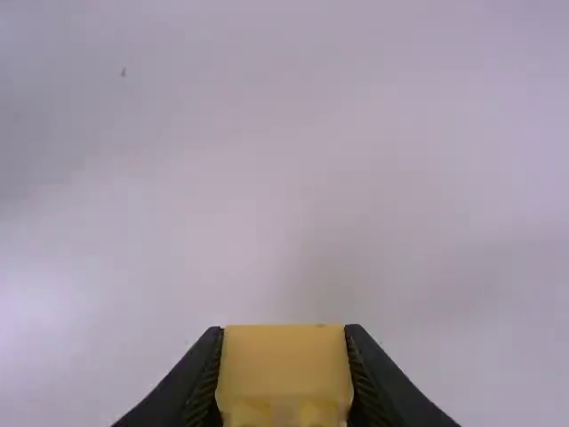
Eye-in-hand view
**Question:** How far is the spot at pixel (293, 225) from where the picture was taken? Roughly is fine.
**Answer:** 20 centimeters.

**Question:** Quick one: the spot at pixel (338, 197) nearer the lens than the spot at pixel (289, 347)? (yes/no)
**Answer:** No.

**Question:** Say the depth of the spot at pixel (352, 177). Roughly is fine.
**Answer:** 20 centimeters.

